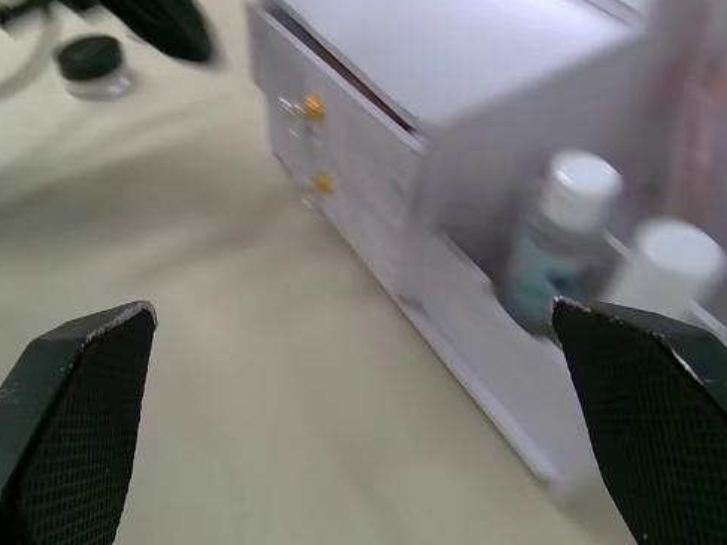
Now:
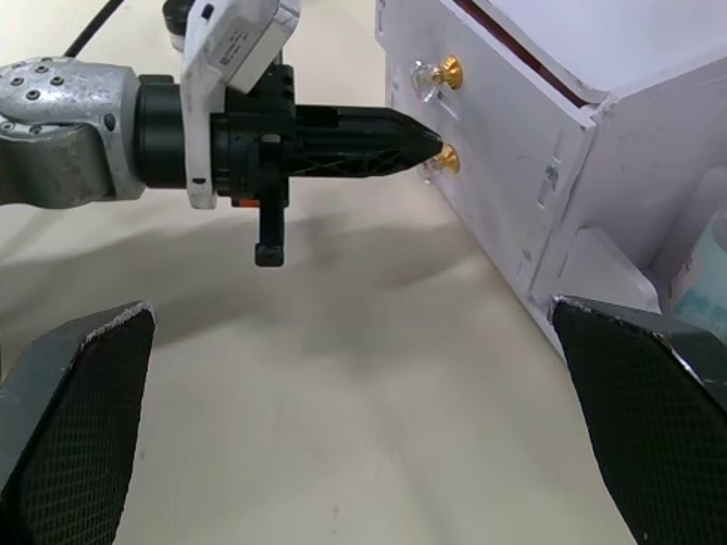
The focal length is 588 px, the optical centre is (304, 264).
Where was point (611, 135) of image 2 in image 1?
[438, 155]
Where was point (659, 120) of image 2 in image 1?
[474, 141]
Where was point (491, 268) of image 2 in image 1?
[367, 273]
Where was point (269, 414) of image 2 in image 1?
[178, 423]
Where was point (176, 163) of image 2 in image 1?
moved
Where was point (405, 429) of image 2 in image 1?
[300, 422]
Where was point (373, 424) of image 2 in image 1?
[272, 421]
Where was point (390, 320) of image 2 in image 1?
[282, 328]
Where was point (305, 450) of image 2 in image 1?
[212, 451]
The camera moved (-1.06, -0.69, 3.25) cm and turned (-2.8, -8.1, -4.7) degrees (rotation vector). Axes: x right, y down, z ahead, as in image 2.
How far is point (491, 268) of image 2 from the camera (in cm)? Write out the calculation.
Match in image 1: (367, 273)
Lens distortion: small
Without the rotation = (367, 273) rotated by (2.8, 8.1, 4.7) degrees = (453, 253)
Disparity in x = 453 - 491 = -38 px
Pixels from centre = 453 - 304 = 149 px
Depth = (focal length · move right - pixels from centre · move ahead) / disparity = (588 · (-1.06) - 149 · 3.25) / (-38) = (-623.28 - 484.25) / (-38) = -1107.53 / (-38) = 29.1 cm
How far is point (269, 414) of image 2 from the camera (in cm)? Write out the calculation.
Match in image 1: (178, 423)
Lens distortion: small
Without the rotation = (178, 423) rotated by (2.8, 8.1, 4.7) degrees = (253, 382)
Disparity in y = 382 - 414 = -32 px
Pixels from centre = 382 - 264 = 118 px
Depth = (focal length · move down - pixels from centre · move ahead) / disparity = (588 · (-0.69) - 118 · 3.25) / (-32) = (-405.72 - 383.5) / (-32) = -789.22 / (-32) = 24.7 cm
